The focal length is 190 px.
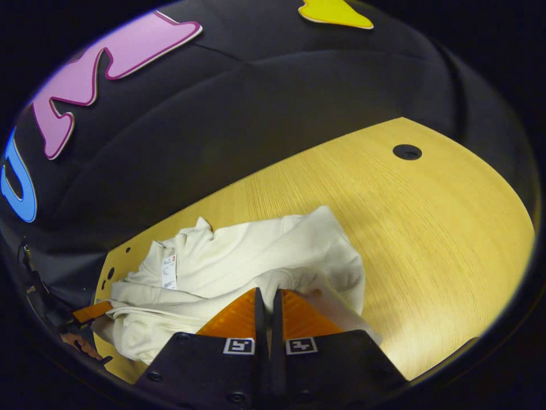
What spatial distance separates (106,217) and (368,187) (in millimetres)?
571

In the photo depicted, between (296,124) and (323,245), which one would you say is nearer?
(323,245)

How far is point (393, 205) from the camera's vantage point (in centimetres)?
20.3

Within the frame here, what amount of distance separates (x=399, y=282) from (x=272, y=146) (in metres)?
0.313

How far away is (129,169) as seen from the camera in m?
0.255

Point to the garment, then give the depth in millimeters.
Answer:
[249, 262], 221 millimeters

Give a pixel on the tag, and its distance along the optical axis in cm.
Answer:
[169, 272], 26.7 cm

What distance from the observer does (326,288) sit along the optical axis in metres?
0.133

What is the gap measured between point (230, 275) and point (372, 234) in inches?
7.35

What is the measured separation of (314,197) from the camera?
0.272m

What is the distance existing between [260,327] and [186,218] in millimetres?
355

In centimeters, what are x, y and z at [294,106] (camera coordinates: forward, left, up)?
(26.8, -4.0, 19.0)

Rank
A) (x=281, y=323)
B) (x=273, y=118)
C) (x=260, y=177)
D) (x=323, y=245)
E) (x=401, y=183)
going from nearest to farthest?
(x=281, y=323) < (x=323, y=245) < (x=401, y=183) < (x=273, y=118) < (x=260, y=177)

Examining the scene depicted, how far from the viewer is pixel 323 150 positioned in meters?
0.344

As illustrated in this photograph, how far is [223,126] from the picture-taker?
0.265 m

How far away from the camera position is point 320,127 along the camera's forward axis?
1.040 ft

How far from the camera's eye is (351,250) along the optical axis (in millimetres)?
173

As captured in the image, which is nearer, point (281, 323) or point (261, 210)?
point (281, 323)

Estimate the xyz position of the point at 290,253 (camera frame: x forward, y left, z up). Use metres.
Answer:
(0.204, -0.021, -0.064)
